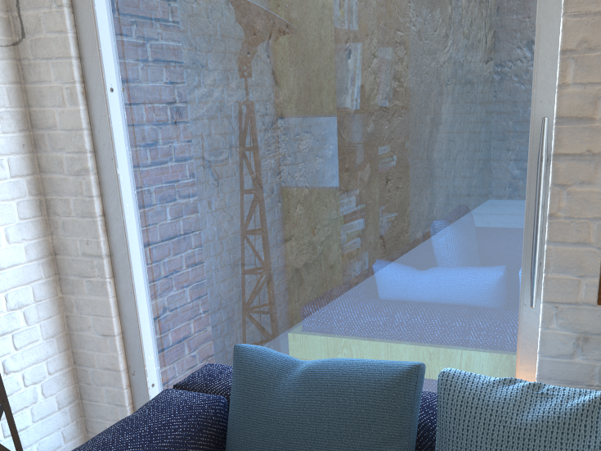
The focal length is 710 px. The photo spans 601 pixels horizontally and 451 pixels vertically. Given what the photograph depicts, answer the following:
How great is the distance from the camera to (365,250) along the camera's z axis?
7.60ft

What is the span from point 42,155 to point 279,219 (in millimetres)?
908

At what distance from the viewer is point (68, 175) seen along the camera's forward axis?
2.67 metres

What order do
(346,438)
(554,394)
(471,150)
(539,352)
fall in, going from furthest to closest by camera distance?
(471,150) → (539,352) → (346,438) → (554,394)

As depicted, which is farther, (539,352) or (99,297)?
(99,297)

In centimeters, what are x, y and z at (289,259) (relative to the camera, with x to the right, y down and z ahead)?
(-4, 11, 244)

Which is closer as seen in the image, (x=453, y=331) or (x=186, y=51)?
(x=453, y=331)

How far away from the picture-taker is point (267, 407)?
177 cm

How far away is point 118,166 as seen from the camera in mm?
2619

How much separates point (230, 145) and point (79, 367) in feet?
3.61

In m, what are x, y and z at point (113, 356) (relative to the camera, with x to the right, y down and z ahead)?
(-0.72, 0.50, 2.74)

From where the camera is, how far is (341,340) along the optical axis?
2.41m

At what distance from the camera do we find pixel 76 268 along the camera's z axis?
8.96 ft

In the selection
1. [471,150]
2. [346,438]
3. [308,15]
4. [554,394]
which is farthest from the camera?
[308,15]

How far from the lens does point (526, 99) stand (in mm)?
2038

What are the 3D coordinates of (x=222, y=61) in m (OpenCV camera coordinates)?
(-0.24, -0.50, 2.43)

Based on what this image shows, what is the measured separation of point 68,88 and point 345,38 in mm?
981

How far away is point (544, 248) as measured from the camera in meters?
2.01

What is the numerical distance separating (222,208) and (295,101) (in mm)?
445

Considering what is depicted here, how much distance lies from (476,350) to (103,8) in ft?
5.41

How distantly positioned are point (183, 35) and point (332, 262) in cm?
86

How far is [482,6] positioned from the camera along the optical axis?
6.75 ft
